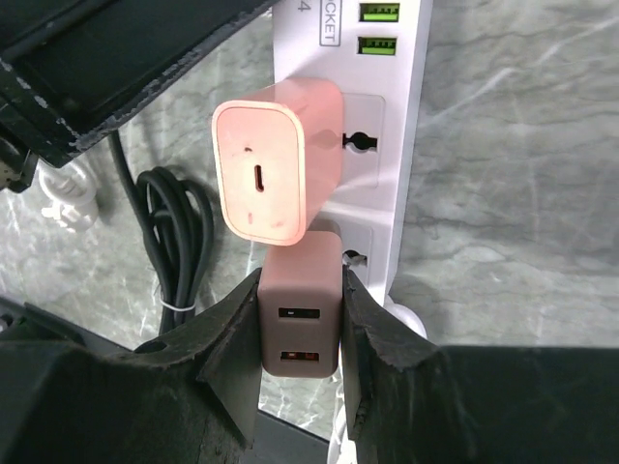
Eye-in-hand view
The camera is separated from the surface at (395, 43) by 11.8 centimeters.
Depth comparison of the surface at (32, 229) and the surface at (189, 194): the farther is the surface at (32, 229).
Depth-wise, of the surface at (21, 158) and the surface at (308, 66), the nearer is the surface at (21, 158).
Checking the surface at (22, 27) against the surface at (77, 197), the one with less depth is the surface at (22, 27).
The straight-line distance between the surface at (395, 43) and the surface at (21, 158) is 10.8 centimeters.
The estimated distance from the surface at (32, 229) to the surface at (77, 197) is 17.0 centimeters.
